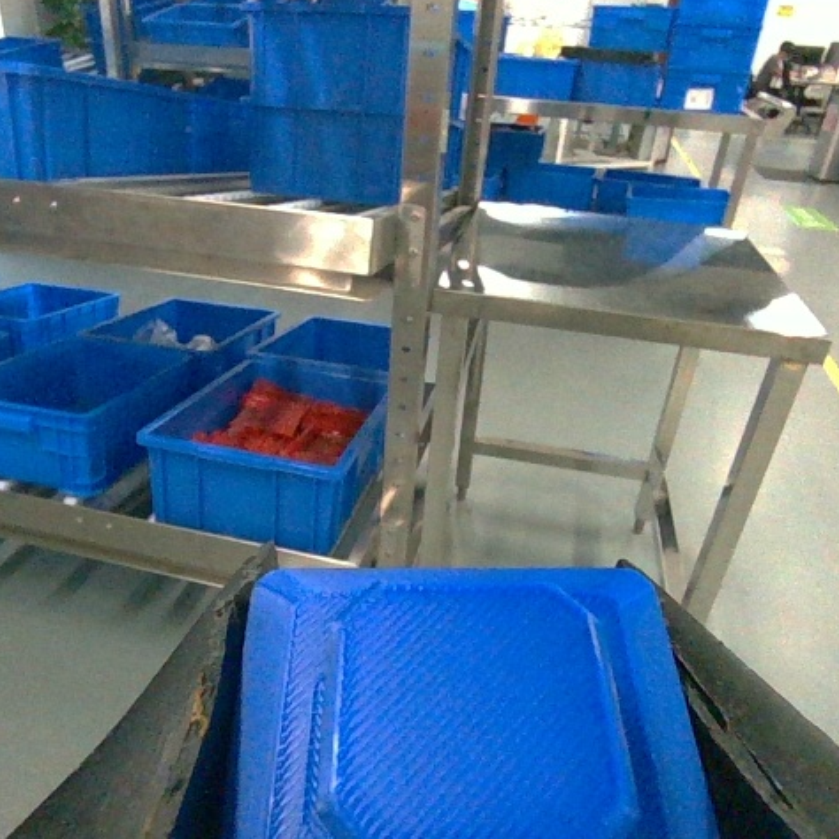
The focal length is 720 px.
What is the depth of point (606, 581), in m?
0.078
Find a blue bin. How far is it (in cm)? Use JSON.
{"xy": [409, 696], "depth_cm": 6.8}
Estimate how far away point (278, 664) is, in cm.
7.5
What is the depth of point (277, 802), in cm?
6.4
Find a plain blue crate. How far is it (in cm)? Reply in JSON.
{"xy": [216, 489], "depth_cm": 118.2}
